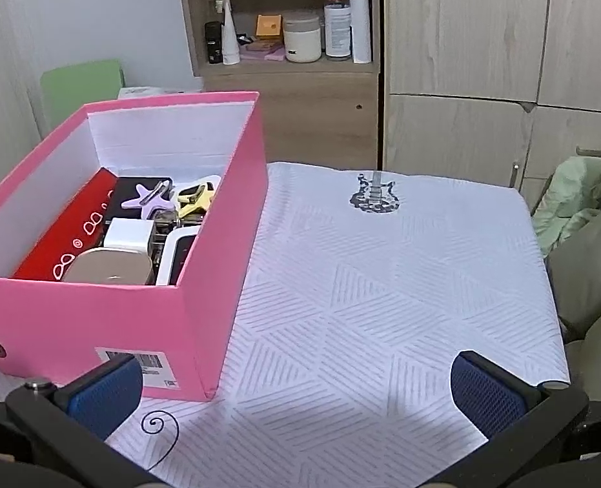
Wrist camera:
The point at <231, 443> appears at a camera distance of 11 in.
The Euclidean distance from the point at <346, 15> to the point at <51, 299> measures 42 in.
The estimated depth of the point at <57, 81> from the camera is 62 in.
Measured from the camera, the point at <273, 397> is 12 in away.
